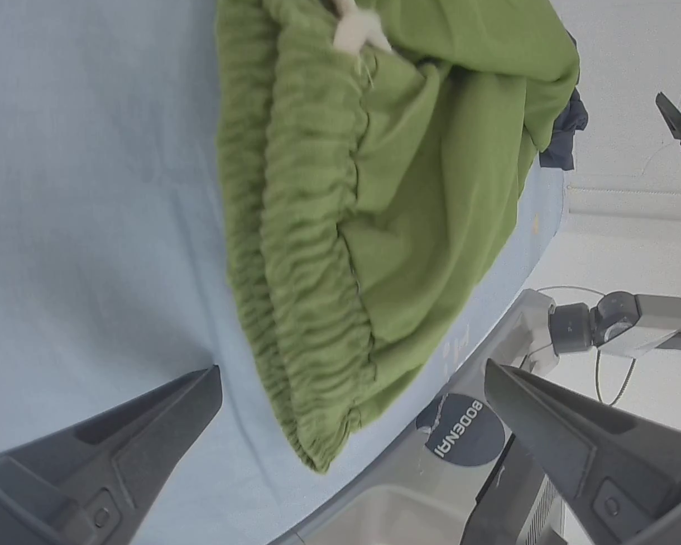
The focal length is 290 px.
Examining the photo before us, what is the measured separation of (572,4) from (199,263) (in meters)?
1.097

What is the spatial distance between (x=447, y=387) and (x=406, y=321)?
20.7cm

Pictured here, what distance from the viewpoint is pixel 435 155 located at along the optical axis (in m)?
0.108

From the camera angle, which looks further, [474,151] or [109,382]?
[474,151]

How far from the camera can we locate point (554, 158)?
404 millimetres

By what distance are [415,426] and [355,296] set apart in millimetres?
187

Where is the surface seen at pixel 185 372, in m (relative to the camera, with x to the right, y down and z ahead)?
(-0.054, 0.036, 0.094)

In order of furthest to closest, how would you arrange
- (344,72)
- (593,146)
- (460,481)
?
(593,146) > (460,481) > (344,72)

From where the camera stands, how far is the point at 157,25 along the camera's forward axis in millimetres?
61

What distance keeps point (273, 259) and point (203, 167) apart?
0.041 metres

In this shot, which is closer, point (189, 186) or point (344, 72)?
point (344, 72)

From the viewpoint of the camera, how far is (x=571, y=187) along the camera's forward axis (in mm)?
677

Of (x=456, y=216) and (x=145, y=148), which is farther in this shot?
(x=456, y=216)

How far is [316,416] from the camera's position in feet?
0.315

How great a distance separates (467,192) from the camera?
0.331 ft

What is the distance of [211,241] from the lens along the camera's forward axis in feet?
0.303

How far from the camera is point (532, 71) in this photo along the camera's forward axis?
12.4cm

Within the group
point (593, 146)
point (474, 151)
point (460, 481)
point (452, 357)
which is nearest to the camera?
point (474, 151)

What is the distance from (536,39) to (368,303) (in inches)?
6.81

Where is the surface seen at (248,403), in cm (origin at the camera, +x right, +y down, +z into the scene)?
(-3.7, 5.4, 11.3)

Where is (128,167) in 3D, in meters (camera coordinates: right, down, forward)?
(-0.063, -0.028, 0.070)

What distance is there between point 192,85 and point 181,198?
0.037 metres

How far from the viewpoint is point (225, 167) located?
2.78 inches
